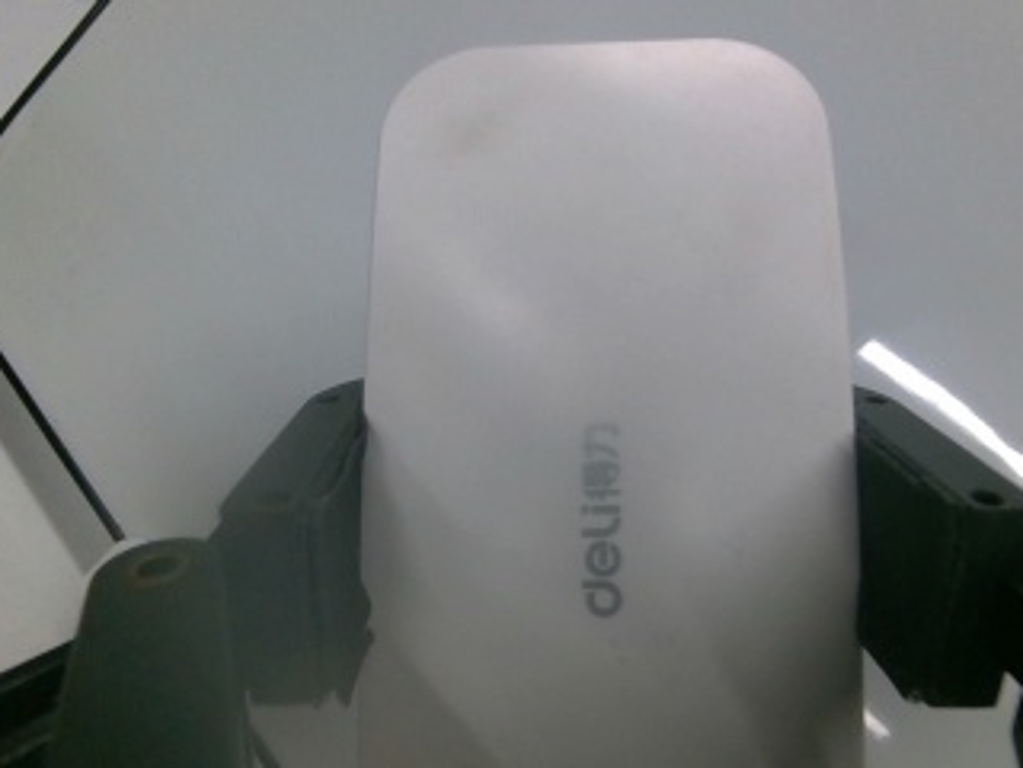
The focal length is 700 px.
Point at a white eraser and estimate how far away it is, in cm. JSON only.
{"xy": [609, 507], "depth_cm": 7.9}
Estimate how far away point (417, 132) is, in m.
0.09
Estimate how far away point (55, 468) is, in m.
0.20
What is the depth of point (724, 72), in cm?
8.9
